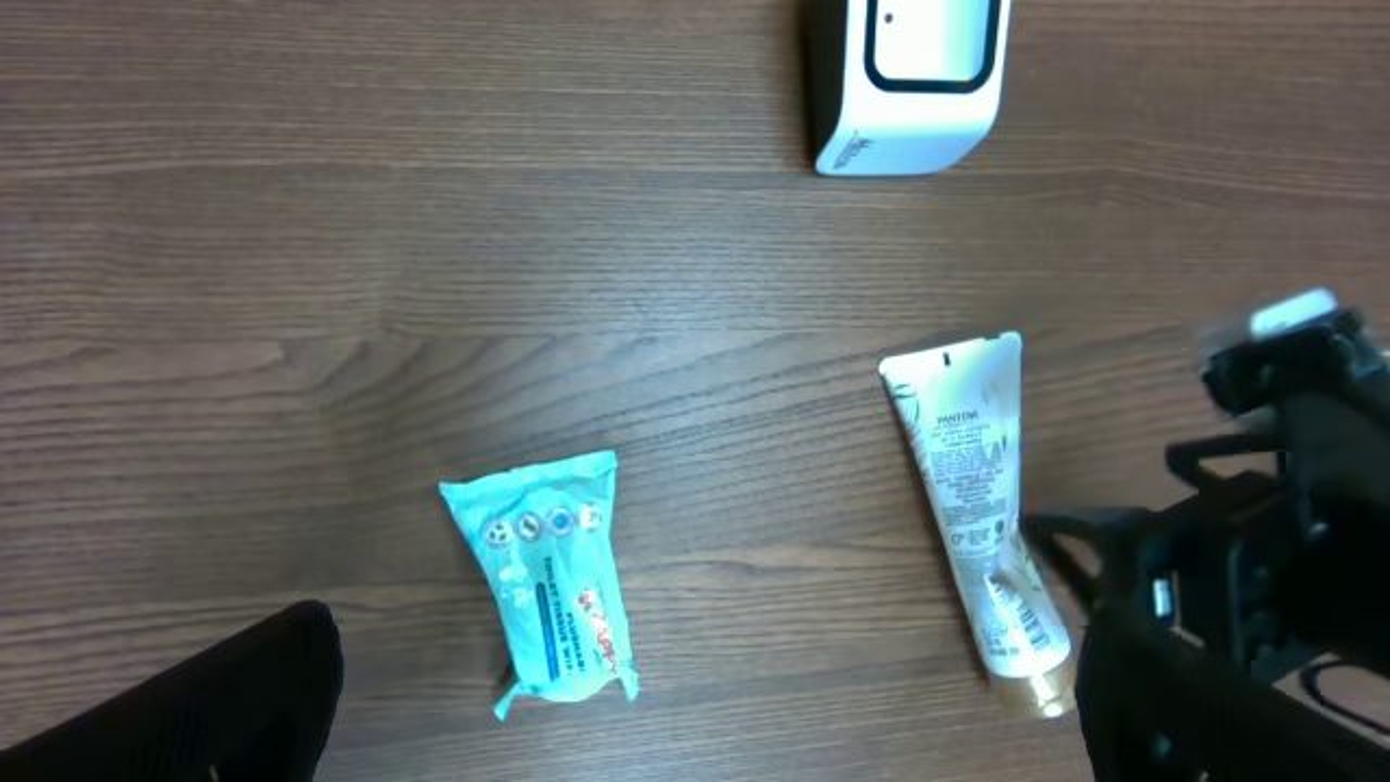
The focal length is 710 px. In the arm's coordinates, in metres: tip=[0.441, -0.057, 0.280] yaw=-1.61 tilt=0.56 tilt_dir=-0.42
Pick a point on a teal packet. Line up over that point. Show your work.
Teal packet: pixel (533, 511)
Spot straight below the gripper: (575, 489)
Offset right in the image ~ -0.021 m
Offset up in the image ~ -0.011 m
Image right, in the arm's axes = (cos(yaw), sin(yaw)) = (cos(-1.61), sin(-1.61)) = (-0.039, -0.999)
Image up, in the arm's axes = (-sin(yaw), cos(yaw)) = (0.999, -0.039)
Move = offset right * image right + offset up * image up = -0.021 * (-0.039, -0.999) + (-0.011) * (0.999, -0.039) = (-0.010, 0.021) m
New position = tip + move = (0.441, -0.057) + (-0.010, 0.021) = (0.431, -0.036) m
Distance to move = sqrt((-0.010)**2 + 0.021**2) = 0.023 m
Lined up already (within 0.02 m)? 0.023 >= 0.02, so no
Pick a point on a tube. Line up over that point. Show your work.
Tube: pixel (952, 383)
Spot straight below the gripper: (575, 489)
Offset right in the image ~ 0.218 m
Offset up in the image ~ 0.060 m
Image right, in the arm's axes = (cos(yaw), sin(yaw)) = (cos(-1.61), sin(-1.61)) = (-0.039, -0.999)
Image up, in the arm's axes = (-sin(yaw), cos(yaw)) = (0.999, -0.039)
Move = offset right * image right + offset up * image up = 0.218 * (-0.039, -0.999) + 0.060 * (0.999, -0.039) = (0.051, -0.220) m
New position = tip + move = (0.441, -0.057) + (0.051, -0.220) = (0.492, -0.277) m
Distance to move = sqrt(0.051**2 + (-0.220)**2) = 0.226 m
Lined up already (within 0.02 m)? 0.226 >= 0.02, so no
